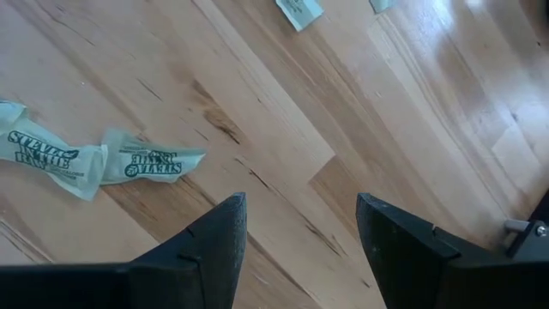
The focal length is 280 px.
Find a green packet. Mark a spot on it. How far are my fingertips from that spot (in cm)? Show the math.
Where the fingertips would meet: pixel (305, 202), depth ≈ 10.9 cm
Green packet: pixel (140, 159), depth ≈ 16.9 cm
Forward = object depth - fingertip depth = 16.9 - 10.9 = 6.0 cm
Right of the fingertips ≈ -9.5 cm
Down from the fingertips ≈ -1.6 cm
Straight-line distance = sqrt(forward^2 + right^2 + down^2) = sqrt(6.0^2 + (-9.5)^2 + (-1.6)^2) = 11.3 cm
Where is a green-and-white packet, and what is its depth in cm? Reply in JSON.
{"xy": [33, 147], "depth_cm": 14.8}
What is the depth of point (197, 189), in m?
0.18
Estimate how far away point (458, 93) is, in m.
0.26
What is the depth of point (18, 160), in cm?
15.0
